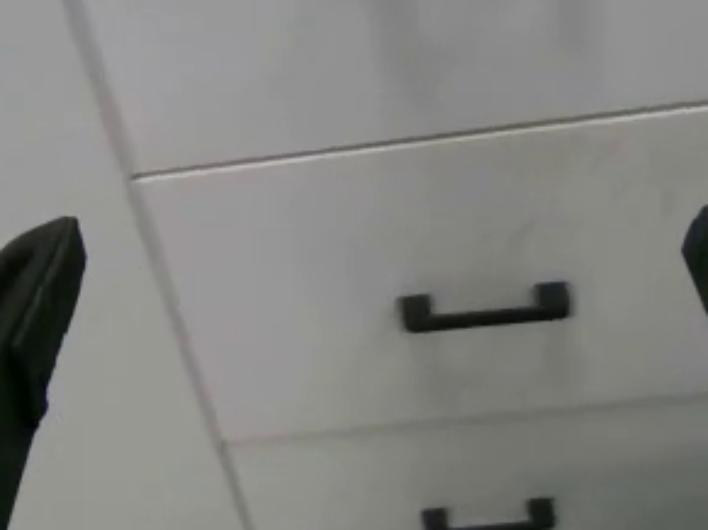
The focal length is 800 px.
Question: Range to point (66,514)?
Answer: 56.8 centimeters

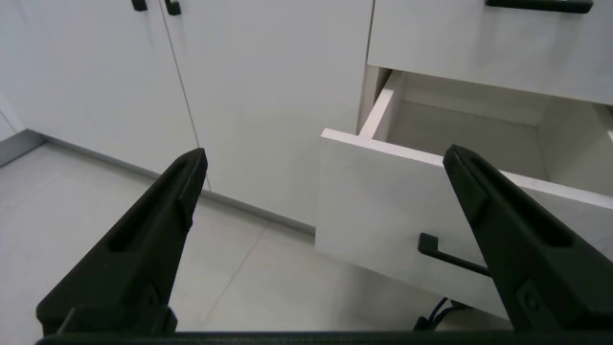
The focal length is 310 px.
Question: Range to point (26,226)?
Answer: 85.3 centimeters

